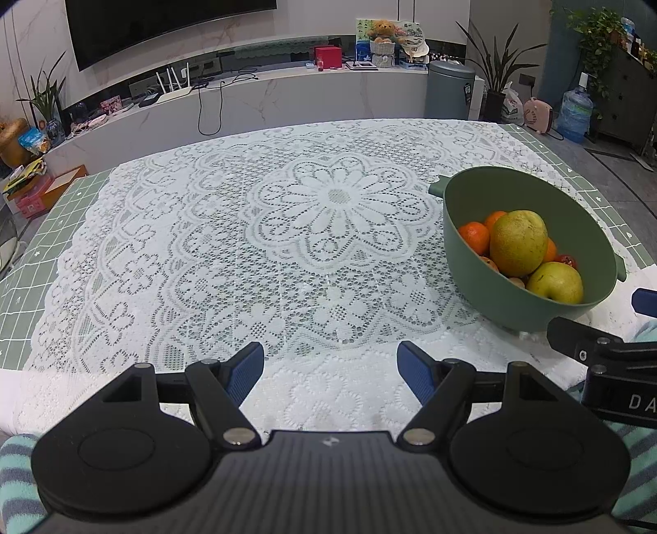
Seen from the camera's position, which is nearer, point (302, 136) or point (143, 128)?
point (302, 136)

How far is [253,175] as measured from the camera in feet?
1.49

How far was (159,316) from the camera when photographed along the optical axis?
284 mm

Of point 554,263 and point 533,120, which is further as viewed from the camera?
point 533,120

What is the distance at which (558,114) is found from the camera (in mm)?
1724

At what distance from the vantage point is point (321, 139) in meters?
0.53

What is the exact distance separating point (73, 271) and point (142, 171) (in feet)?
0.88

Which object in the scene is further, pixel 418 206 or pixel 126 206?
pixel 126 206

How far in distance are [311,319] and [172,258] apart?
0.19 metres

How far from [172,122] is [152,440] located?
5.777 ft

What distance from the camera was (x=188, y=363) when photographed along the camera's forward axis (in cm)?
25.0

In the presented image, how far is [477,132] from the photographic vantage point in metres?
0.56

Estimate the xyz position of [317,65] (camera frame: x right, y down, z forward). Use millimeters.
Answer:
(-70, -1173, 1431)

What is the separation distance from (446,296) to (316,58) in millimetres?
1673

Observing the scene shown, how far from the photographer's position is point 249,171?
0.46 meters

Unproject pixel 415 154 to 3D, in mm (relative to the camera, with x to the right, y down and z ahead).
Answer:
(146, -205, 482)

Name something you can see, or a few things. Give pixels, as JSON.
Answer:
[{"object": "white lace tablecloth", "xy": [255, 230]}]

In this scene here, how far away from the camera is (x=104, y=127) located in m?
1.24
